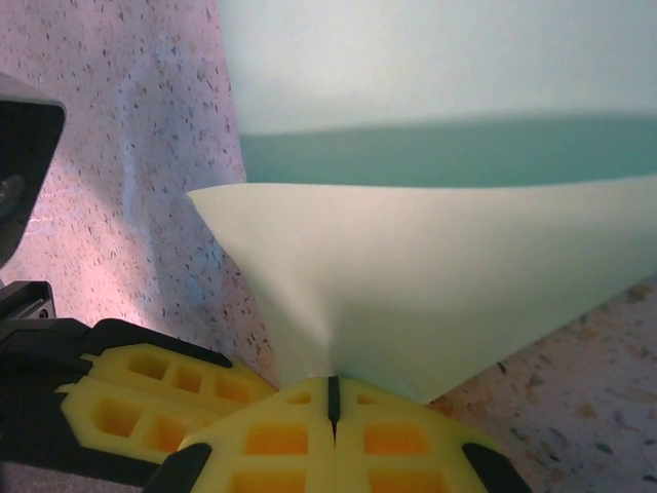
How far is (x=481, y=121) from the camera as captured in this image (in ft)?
0.200

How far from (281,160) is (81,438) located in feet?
0.229

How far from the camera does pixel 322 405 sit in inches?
2.96

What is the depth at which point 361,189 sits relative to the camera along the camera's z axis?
7.7cm

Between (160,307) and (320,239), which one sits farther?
(160,307)

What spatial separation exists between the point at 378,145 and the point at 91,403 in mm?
80

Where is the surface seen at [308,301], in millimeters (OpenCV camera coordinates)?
(-5, 12, 93)

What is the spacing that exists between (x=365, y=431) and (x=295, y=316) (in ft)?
0.121

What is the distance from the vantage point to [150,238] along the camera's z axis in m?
0.152

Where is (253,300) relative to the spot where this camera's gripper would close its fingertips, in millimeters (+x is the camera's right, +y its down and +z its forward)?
(-23, -20, 23)

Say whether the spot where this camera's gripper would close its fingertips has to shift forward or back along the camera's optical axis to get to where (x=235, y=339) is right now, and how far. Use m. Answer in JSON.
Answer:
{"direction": "forward", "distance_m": 0.035}

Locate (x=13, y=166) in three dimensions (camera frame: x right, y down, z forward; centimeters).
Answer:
(-6.5, -1.7, 8.2)

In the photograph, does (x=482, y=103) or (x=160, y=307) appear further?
(x=160, y=307)

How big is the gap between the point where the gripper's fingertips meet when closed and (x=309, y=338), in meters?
0.015

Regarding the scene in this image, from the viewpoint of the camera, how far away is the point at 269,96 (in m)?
0.090

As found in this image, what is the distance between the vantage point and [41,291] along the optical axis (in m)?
0.133

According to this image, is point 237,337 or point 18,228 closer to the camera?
point 18,228

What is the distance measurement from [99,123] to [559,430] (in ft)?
0.586

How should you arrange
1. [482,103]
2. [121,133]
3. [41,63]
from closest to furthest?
[482,103] < [121,133] < [41,63]

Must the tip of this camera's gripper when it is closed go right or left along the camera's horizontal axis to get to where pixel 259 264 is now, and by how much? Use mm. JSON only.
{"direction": "left", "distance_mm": 19}

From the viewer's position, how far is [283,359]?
0.110m

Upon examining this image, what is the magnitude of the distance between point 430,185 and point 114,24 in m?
0.125

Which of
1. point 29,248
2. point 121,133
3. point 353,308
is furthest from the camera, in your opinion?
point 29,248

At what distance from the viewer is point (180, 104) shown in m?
0.116

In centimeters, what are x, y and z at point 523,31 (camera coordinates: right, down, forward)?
(2.6, -3.0, 5.4)

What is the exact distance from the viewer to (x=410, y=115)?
6.9cm

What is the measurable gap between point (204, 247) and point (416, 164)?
8.0 cm
